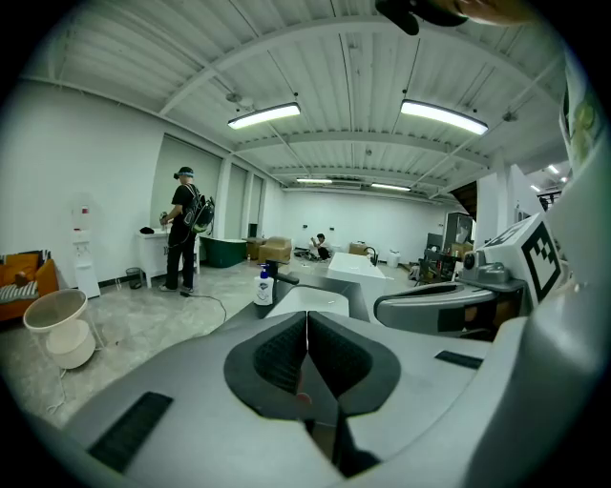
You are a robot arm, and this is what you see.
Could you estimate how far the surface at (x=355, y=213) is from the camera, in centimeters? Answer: I'd estimate 520.2 cm.
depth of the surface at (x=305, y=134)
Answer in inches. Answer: Approximately 105.2 in.
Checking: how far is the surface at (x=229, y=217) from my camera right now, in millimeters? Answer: 3887 mm.
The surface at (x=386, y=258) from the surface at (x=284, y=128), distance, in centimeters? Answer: The distance is about 528.1 cm.
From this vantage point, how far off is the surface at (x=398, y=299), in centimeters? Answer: Around 11.1 cm.
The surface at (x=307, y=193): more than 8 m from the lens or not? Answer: no
